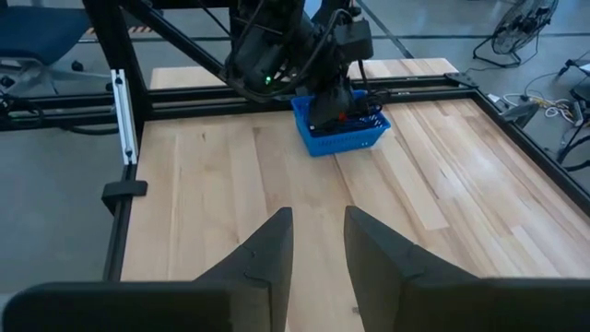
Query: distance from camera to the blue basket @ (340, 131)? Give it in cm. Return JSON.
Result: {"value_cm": 53.1}
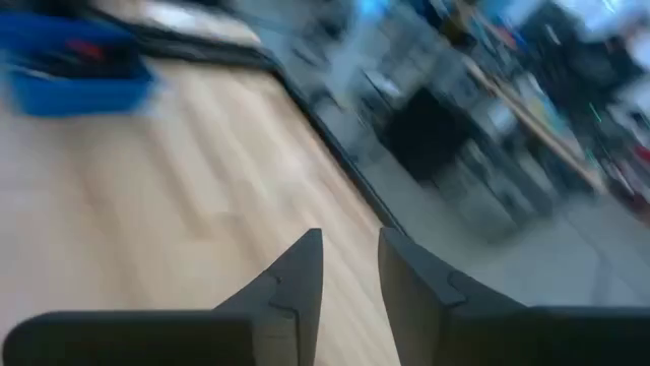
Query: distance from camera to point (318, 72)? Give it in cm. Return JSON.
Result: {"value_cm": 303.4}
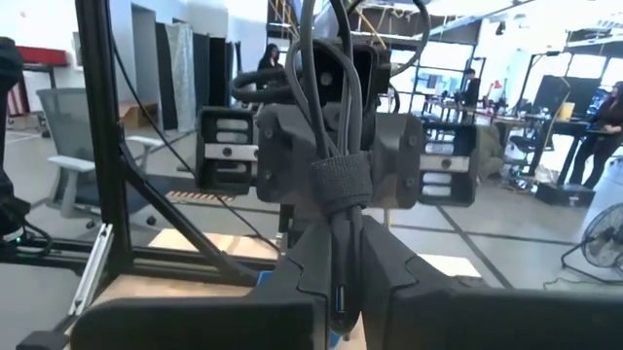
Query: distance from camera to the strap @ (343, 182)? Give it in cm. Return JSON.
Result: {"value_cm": 10.1}
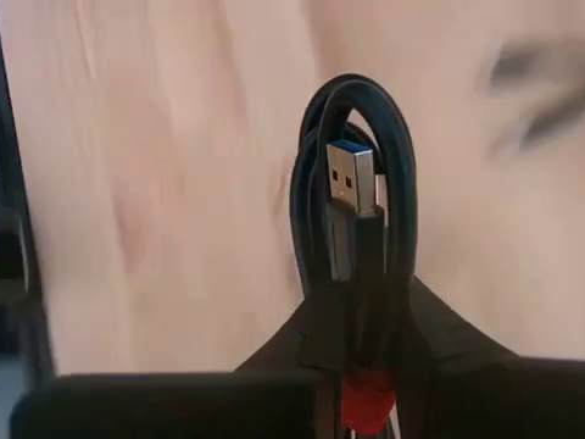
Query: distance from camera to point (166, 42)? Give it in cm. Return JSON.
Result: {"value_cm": 23.3}
